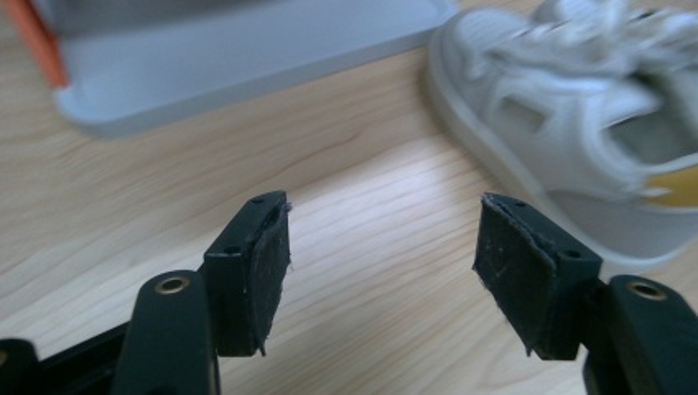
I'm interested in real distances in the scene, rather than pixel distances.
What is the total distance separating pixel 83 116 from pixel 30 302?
0.282ft

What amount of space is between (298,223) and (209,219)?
40mm

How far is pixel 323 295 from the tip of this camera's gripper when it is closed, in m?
0.05

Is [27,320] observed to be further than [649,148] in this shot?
No

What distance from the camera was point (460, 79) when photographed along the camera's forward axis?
182 mm

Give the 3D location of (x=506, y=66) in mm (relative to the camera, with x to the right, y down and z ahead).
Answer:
(71, -59, 161)

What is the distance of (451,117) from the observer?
19.0 centimetres

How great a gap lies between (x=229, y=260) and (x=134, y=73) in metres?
0.17

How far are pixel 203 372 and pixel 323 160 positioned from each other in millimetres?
140

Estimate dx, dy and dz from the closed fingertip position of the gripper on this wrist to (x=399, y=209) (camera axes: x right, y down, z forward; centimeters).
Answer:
(1.5, -0.2, 6.0)

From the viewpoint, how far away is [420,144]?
195 mm

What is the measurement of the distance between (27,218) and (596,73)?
242 millimetres

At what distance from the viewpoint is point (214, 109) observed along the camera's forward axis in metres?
0.19

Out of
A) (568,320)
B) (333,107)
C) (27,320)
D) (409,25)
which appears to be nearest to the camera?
(568,320)

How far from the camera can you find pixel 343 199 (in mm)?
173

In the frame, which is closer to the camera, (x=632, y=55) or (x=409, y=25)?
(x=632, y=55)

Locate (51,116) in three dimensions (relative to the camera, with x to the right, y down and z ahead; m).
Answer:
(-0.152, -0.042, 0.181)

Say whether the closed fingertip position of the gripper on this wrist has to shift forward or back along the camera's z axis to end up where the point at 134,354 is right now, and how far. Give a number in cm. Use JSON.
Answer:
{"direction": "back", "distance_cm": 6.1}

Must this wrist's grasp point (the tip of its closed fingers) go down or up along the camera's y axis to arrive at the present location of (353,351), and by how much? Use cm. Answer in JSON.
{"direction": "down", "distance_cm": 5.3}

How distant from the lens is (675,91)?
0.14m

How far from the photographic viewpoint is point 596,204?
134mm

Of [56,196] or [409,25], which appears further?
[409,25]

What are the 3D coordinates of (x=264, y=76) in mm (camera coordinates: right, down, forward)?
(-47, -67, 196)

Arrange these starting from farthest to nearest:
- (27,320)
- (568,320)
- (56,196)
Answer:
(56,196) > (27,320) > (568,320)

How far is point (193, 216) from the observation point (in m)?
0.16

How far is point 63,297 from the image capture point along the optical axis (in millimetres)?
139

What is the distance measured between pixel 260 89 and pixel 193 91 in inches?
1.38
